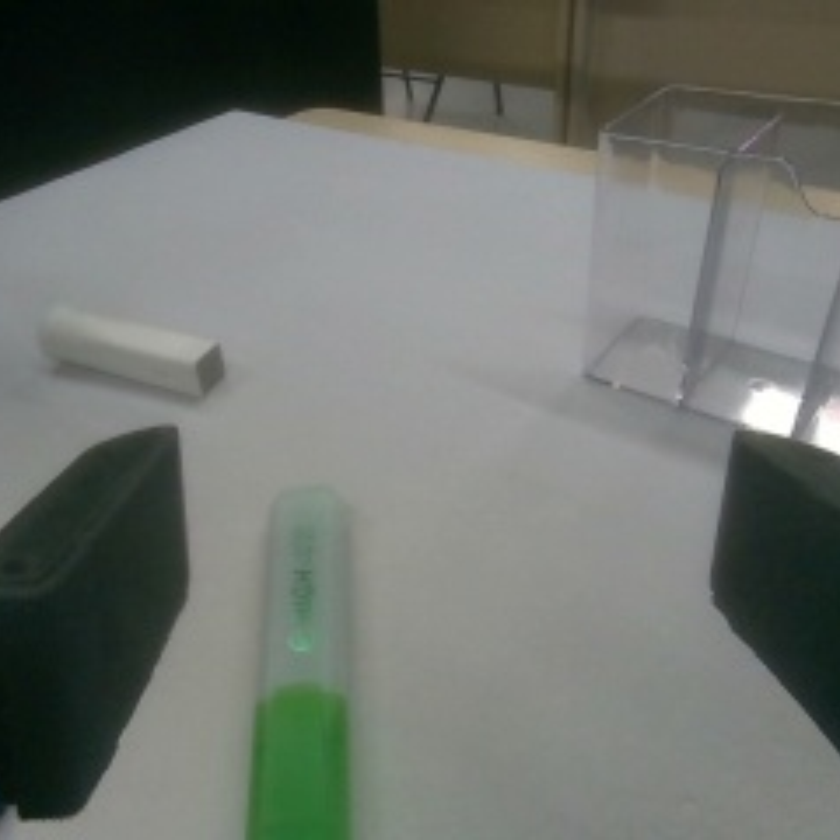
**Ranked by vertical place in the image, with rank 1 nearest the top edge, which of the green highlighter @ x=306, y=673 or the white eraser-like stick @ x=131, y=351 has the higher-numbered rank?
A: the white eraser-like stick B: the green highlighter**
B

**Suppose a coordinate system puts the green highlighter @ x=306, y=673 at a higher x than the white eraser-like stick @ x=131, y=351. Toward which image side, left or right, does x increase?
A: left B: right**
B

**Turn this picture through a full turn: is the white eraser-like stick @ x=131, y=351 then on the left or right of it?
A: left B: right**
A

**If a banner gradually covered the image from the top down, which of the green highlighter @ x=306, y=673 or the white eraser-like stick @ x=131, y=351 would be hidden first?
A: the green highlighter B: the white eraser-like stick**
B

